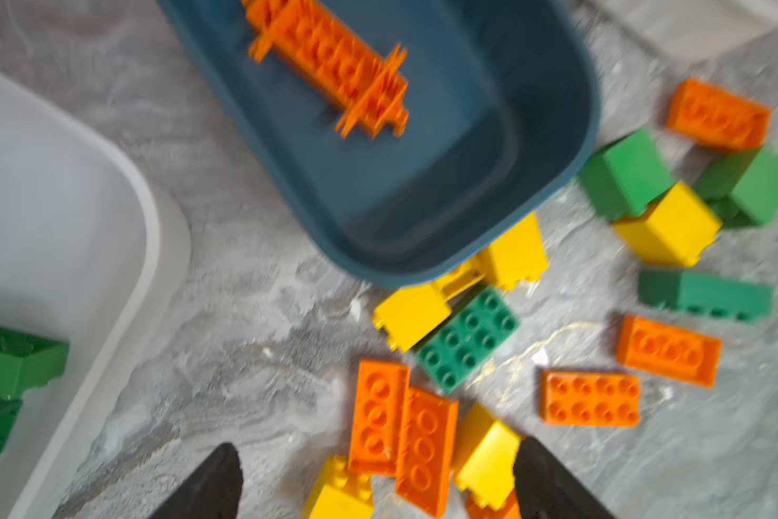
> If the gripper were lined up over the square yellow brick near (x=676, y=228) but meant to reach the orange lego near (x=357, y=79), which way should it shift in the image, left or right?
left
> Would 'it's to the left of the square yellow brick near (x=676, y=228)' be a correct hint for locating the orange lego near (x=357, y=79) in this photo?
yes
